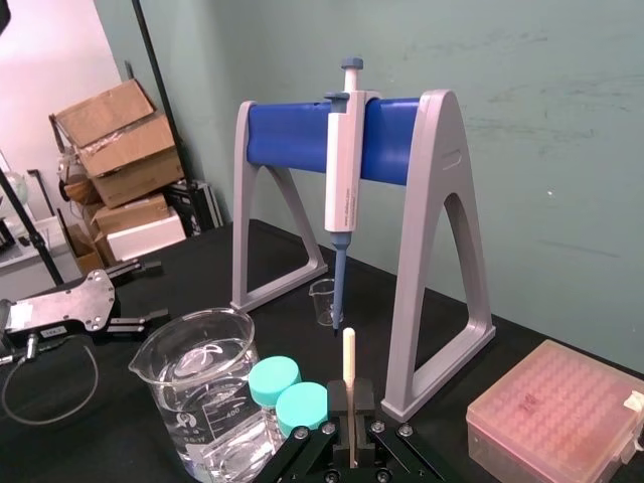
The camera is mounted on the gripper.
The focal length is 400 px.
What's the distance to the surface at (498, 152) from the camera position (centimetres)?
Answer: about 69.0 cm
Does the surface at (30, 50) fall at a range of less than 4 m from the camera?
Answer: yes
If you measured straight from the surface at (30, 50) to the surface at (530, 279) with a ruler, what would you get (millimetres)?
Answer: about 2635 mm
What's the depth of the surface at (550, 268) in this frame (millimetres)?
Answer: about 693 mm
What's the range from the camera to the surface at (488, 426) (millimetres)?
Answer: about 285 mm
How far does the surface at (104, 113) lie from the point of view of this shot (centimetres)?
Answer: about 163.4 cm
